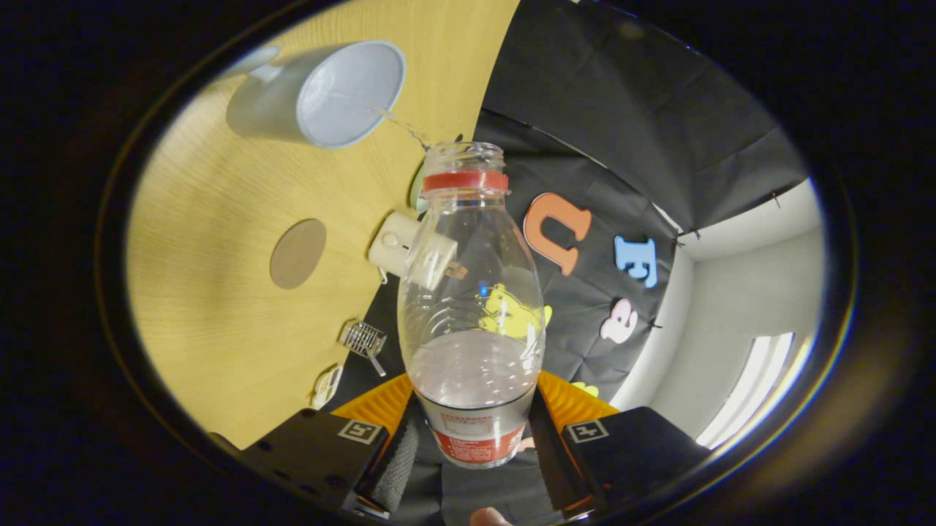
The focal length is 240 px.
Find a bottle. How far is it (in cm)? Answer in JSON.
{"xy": [469, 300], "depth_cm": 8.4}
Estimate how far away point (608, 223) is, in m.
1.019
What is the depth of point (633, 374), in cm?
120.9
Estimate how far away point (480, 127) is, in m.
0.865
